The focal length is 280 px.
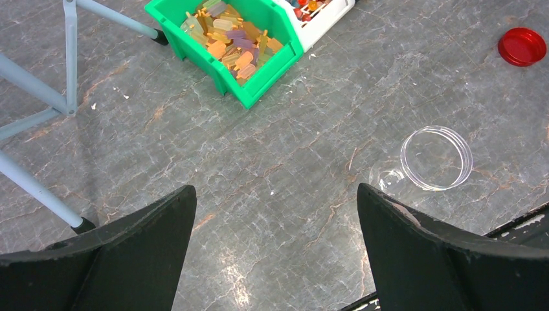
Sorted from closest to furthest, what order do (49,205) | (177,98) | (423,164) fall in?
(49,205) → (423,164) → (177,98)

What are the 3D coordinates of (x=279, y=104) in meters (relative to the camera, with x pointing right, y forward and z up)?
(0.000, 0.406, 0.075)

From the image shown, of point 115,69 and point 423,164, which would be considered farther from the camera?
point 115,69

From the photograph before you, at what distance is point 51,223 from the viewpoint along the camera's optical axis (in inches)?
13.97

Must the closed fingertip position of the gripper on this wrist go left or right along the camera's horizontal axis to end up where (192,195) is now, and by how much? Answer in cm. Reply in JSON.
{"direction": "left", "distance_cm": 4.2}

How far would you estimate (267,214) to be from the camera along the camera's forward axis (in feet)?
1.18

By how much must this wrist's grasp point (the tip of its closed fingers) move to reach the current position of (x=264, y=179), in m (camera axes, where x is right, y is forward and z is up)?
(-0.018, 0.225, -0.012)

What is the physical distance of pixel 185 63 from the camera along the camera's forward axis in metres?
0.42

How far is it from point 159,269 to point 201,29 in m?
0.39

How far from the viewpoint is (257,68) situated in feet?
1.32

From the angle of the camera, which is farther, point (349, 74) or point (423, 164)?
point (349, 74)

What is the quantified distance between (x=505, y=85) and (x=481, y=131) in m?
0.09

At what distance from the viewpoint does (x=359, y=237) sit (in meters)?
0.35

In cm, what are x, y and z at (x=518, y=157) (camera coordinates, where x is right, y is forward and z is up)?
(33.3, 38.5, -0.2)

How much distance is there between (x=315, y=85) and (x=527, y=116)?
0.31m

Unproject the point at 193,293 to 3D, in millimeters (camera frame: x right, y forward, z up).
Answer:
(-103, 333, -164)

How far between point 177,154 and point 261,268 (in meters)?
0.19

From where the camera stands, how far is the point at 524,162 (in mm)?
383

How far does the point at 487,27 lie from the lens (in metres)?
0.45

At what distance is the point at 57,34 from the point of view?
17.26 inches

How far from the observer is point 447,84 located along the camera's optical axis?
417 millimetres

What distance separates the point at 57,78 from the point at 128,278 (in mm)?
467

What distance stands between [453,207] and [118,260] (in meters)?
0.40

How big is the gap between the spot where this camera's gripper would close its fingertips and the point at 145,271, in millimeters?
74

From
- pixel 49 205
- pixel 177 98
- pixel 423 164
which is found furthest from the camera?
pixel 177 98

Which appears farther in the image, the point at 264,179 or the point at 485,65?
the point at 485,65

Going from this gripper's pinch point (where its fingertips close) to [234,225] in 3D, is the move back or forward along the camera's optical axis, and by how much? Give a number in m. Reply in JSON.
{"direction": "forward", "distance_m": 0.207}
